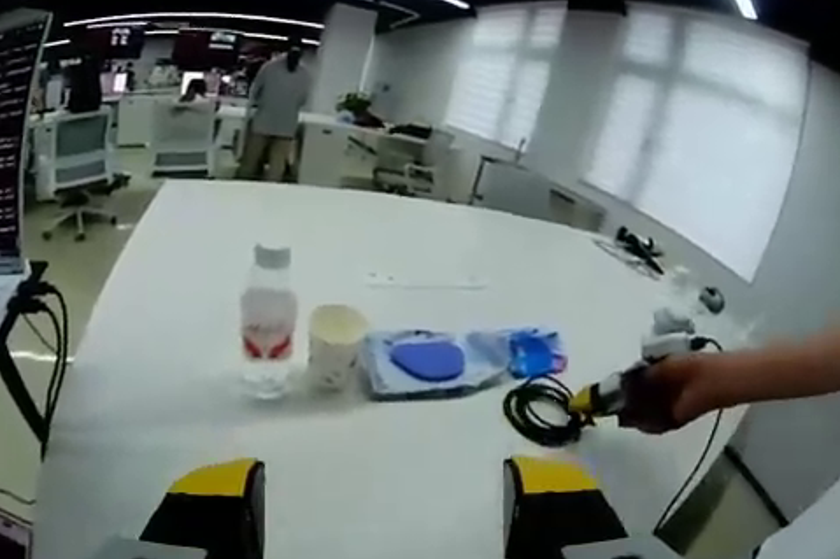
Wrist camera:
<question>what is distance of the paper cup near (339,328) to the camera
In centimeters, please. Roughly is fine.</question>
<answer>41 centimeters.</answer>
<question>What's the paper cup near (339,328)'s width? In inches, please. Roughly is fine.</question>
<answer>2 inches.</answer>
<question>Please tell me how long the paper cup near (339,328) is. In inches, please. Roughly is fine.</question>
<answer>4 inches.</answer>
